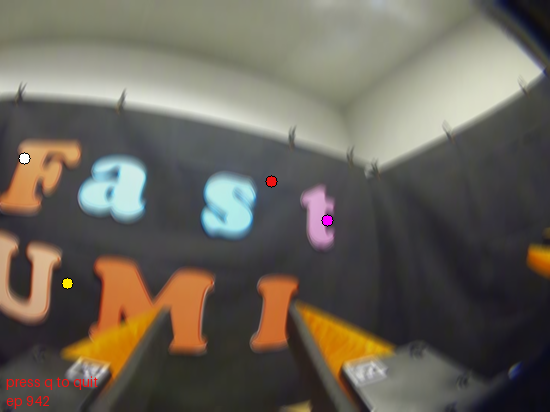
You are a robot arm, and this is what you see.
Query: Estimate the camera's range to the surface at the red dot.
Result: 781 mm
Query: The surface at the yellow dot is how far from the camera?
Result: 406 mm
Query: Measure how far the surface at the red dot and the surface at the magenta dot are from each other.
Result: 248 mm
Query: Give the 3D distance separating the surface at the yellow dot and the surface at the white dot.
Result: 449 mm
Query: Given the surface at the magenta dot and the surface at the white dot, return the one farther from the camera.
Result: The surface at the magenta dot
